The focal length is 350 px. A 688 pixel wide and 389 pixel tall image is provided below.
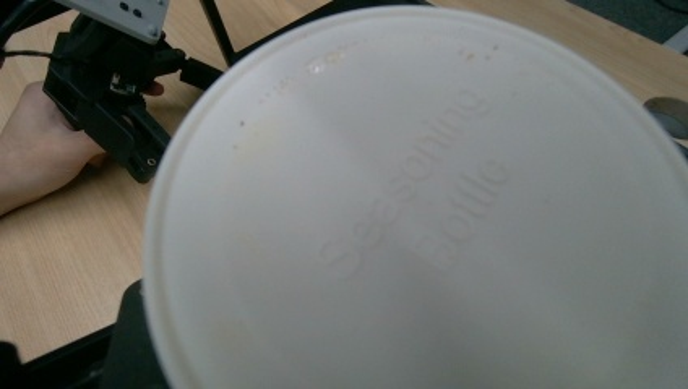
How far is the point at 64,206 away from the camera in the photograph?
28.2 centimetres

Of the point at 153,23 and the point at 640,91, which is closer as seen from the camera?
the point at 153,23

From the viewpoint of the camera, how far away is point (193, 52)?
15.02 inches

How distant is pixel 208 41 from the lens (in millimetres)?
391

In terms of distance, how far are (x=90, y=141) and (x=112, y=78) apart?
0.166 ft

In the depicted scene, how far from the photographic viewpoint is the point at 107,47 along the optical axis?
8.92 inches

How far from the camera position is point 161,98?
0.344 meters

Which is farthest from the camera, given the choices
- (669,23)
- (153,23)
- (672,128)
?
(669,23)

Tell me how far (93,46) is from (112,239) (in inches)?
5.41

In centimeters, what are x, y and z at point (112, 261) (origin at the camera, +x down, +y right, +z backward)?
(5.0, -17.0, -25.8)

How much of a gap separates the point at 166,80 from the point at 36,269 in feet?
0.668

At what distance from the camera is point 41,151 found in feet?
0.810

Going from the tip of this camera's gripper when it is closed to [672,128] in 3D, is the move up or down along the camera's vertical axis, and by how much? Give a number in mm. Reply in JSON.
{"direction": "up", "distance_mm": 63}

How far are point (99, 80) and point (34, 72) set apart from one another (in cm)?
22.0

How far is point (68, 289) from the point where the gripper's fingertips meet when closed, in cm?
25.3

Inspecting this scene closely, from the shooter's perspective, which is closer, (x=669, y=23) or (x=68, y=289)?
(x=68, y=289)

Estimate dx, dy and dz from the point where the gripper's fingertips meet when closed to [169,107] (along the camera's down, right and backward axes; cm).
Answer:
(-9.0, -17.6, -22.5)

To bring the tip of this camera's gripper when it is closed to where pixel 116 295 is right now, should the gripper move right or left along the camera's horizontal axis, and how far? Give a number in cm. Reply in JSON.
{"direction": "left", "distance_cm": 16.8}

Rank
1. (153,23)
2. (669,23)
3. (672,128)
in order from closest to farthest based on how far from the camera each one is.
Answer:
(153,23)
(672,128)
(669,23)

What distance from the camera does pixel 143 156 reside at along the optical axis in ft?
0.767

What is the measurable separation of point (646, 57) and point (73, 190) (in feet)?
1.782

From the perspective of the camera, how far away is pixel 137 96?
246mm

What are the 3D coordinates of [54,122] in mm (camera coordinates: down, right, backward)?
(-51, -207, -250)

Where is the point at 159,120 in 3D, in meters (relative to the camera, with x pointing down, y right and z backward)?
(-0.069, -0.171, -0.328)

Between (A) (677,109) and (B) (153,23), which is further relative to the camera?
(A) (677,109)

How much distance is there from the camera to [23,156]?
0.249 meters

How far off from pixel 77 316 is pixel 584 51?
499 millimetres
